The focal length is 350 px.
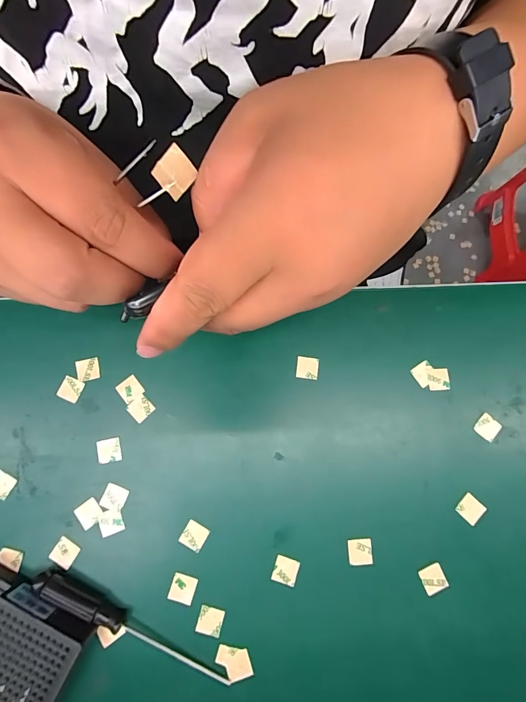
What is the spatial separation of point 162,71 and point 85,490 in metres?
0.252

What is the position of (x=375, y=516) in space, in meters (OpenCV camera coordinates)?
(0.076, 0.111, 0.233)

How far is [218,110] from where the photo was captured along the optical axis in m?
0.197

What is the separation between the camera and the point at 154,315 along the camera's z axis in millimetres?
141

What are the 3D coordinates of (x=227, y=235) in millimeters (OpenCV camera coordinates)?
(-12, -39, 117)

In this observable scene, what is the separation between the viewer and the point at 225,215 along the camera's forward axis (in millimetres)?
117

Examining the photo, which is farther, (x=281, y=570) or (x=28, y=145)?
(x=281, y=570)

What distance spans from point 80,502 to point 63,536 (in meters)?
0.023

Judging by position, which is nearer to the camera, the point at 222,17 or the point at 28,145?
the point at 28,145

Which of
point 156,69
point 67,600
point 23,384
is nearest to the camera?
point 156,69

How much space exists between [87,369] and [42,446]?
0.192 feet

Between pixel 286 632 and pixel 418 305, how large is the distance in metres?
0.242

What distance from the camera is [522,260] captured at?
34.39 inches

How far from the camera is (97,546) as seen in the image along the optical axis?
0.742 ft

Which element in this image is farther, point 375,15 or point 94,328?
point 94,328

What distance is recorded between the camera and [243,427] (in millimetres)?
242

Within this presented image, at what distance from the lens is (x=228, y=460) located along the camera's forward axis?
0.237m

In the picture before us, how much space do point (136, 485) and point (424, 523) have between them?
196 millimetres

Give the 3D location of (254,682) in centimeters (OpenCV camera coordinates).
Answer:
(-0.5, 20.4, 21.4)

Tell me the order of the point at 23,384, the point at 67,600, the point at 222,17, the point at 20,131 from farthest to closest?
1. the point at 23,384
2. the point at 67,600
3. the point at 222,17
4. the point at 20,131

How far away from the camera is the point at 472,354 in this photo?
25.5 cm

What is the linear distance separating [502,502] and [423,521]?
57 mm

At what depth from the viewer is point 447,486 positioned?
0.239 metres
